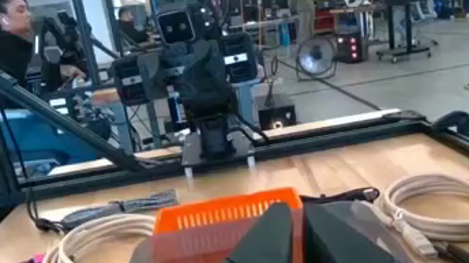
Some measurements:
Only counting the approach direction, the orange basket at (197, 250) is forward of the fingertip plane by 22.0 cm.
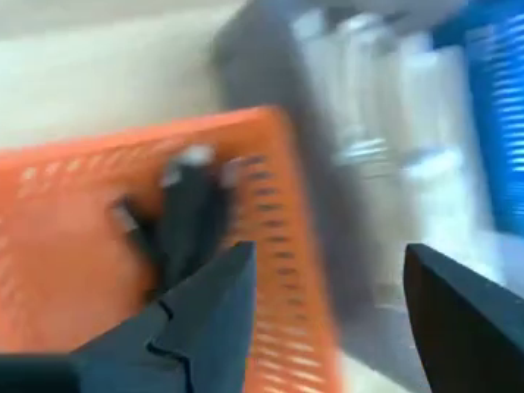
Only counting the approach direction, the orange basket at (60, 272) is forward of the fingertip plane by 6.8 cm.
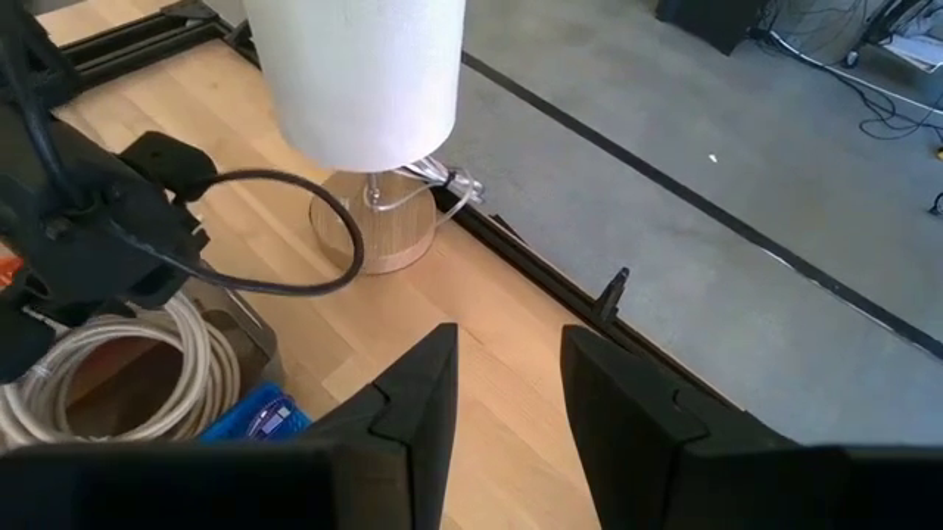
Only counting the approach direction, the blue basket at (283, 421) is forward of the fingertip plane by 21.8 cm.
